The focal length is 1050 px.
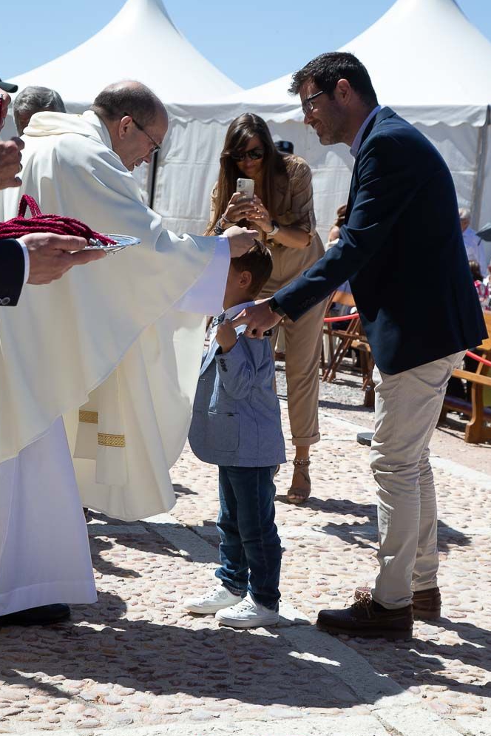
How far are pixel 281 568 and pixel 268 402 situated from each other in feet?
3.77

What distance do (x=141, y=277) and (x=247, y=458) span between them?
814mm

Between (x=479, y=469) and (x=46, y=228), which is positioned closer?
(x=46, y=228)

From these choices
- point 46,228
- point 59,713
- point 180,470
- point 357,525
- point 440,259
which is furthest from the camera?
point 180,470

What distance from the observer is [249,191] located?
16.2ft

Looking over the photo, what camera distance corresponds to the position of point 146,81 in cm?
1795

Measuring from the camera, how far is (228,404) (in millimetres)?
4172

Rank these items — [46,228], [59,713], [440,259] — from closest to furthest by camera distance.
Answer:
1. [46,228]
2. [59,713]
3. [440,259]

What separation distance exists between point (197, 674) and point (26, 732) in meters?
0.74

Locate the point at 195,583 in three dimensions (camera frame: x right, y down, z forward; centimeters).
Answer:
(-23, 97, 475)

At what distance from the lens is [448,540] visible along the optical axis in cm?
580

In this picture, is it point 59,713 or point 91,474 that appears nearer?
point 59,713

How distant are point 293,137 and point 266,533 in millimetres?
11759

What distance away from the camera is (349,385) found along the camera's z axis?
40.0 feet

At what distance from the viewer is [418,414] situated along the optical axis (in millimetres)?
4098

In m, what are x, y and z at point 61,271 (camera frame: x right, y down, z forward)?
(-0.48, -0.25, 2.73)

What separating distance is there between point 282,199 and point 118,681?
11.0ft

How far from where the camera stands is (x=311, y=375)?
6.38 metres

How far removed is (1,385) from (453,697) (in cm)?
198

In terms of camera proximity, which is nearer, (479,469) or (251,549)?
(251,549)

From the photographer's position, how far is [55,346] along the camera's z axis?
404cm

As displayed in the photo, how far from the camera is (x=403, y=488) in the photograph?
4.15 metres

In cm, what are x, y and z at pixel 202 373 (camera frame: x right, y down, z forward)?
(-18, 2, 435)
